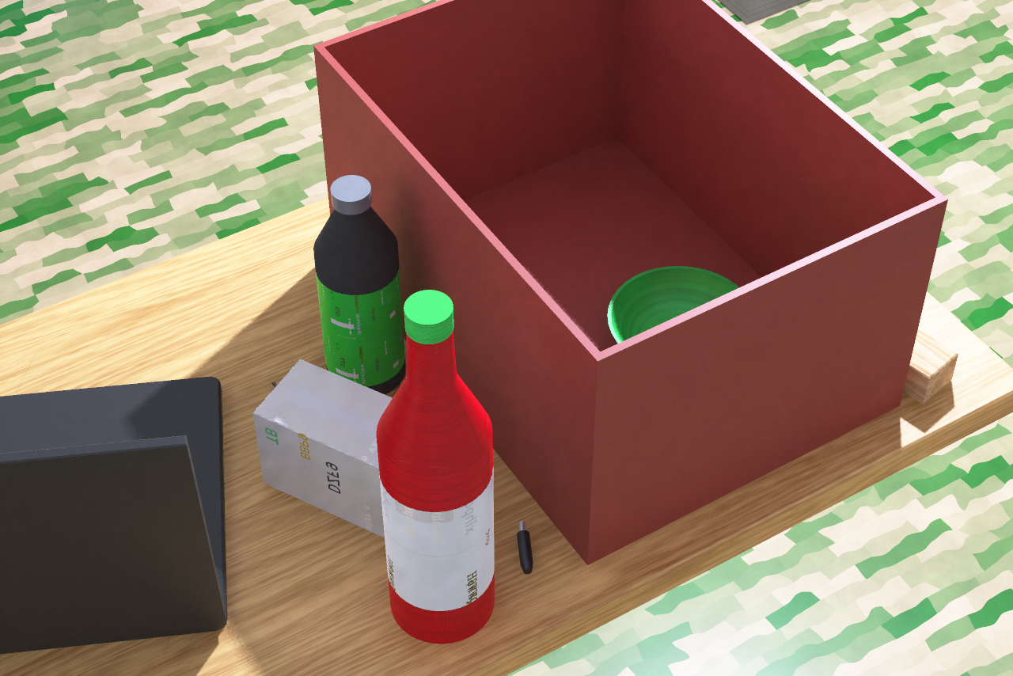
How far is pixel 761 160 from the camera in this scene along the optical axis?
145.7cm

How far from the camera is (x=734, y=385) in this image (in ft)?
4.18

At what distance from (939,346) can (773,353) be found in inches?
8.73

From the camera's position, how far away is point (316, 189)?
2743 millimetres

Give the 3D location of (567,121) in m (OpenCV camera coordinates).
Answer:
(0.055, -0.195, 1.609)

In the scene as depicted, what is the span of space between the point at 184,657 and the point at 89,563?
0.388 feet

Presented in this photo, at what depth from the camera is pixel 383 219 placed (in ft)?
4.65

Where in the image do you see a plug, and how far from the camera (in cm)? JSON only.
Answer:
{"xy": [525, 548], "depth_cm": 132.1}

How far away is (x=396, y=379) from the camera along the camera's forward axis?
1.44 meters

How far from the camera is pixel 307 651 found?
1.27 m

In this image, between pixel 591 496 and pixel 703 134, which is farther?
pixel 703 134

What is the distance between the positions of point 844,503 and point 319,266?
1.15m

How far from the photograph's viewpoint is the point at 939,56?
2.97 metres

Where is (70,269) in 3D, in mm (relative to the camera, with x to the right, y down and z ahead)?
(-638, -100, 2621)

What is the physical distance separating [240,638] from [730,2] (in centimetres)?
201.9

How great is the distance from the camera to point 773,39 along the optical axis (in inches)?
118.31

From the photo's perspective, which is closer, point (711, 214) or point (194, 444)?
point (194, 444)
